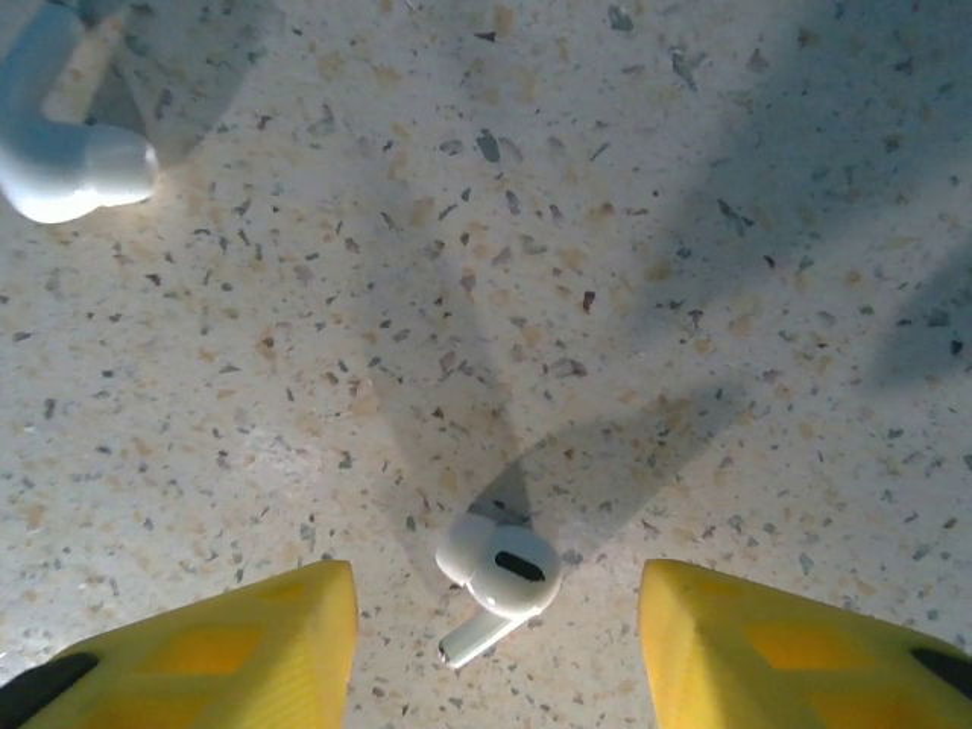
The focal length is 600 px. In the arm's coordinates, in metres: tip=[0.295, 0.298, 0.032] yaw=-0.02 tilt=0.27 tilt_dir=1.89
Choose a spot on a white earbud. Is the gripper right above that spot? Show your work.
White earbud: pixel (63, 170)
Where the gripper would land: (502, 557)
Gap right in the picture ≈ -0.065 m
Gap up in the picture ≈ 0.065 m
Picture right, in the arm's axes = (cos(yaw), sin(yaw)) = (cos(-0.02), sin(-0.02)) = (1.000, -0.020)
Picture up, in the arm's axes = (-sin(yaw), cos(yaw)) = (0.020, 1.000)
Move = gap right · picture right + gap up · picture up = -0.065 · (1.000, -0.020) + 0.065 · (0.020, 1.000) = (-0.064, 0.066) m
Target = tip + move = (0.295, 0.298) + (-0.064, 0.066) = (0.231, 0.364) m
Distance to move = √((-0.064)² + 0.066²) = 0.092 m
Lined up (within 0.02 m)? 0.092 ≥ 0.02, so no
